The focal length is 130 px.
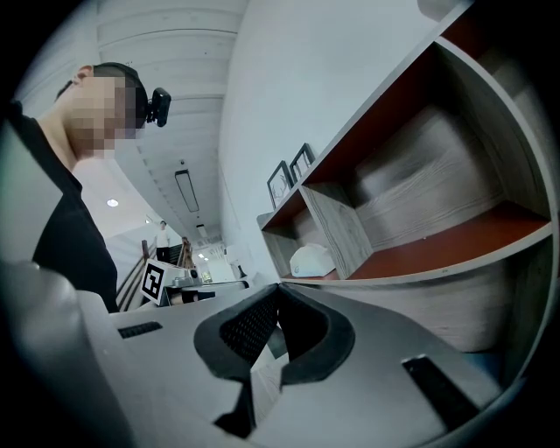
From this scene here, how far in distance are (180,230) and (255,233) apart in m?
3.655

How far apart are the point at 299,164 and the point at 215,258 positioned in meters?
4.515

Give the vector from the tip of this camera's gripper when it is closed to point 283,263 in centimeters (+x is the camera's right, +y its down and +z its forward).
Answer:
(1.9, 11.8, 40.1)

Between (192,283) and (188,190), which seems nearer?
(192,283)

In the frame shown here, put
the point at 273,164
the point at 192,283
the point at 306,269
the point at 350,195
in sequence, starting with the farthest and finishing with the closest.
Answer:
the point at 273,164 → the point at 306,269 → the point at 350,195 → the point at 192,283

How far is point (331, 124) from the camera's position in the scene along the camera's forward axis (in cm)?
29.2

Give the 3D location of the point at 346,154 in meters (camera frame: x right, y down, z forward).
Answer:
(0.118, -0.118, 0.208)

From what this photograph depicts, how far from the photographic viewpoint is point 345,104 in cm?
23.9

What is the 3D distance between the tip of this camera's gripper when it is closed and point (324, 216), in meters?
0.185

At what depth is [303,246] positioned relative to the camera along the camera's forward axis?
1.725 ft

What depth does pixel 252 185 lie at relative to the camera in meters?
0.861

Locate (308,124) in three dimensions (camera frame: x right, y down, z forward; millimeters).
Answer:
(88, -296, 353)

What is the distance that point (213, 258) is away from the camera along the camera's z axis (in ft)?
13.281

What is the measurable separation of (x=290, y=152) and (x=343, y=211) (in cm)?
30.7

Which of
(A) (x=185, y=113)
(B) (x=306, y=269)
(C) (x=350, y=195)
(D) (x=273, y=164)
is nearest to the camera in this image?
(C) (x=350, y=195)

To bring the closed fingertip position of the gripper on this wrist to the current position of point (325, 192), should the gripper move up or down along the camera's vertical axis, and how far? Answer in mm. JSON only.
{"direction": "up", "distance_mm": 117}

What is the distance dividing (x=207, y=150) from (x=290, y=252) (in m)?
2.050

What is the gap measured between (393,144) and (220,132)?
6.136 feet

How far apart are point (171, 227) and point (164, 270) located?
150.39 inches

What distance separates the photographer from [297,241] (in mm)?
548

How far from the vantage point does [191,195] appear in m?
1.998

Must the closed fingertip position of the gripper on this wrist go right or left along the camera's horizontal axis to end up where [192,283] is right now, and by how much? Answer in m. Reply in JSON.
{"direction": "left", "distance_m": 0.160}

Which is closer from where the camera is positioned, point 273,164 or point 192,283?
point 192,283

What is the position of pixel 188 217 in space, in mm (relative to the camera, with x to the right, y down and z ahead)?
(-2503, -83, 3202)

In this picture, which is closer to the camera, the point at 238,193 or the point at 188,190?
the point at 238,193

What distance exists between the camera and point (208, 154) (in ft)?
5.947

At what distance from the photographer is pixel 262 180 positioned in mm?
715
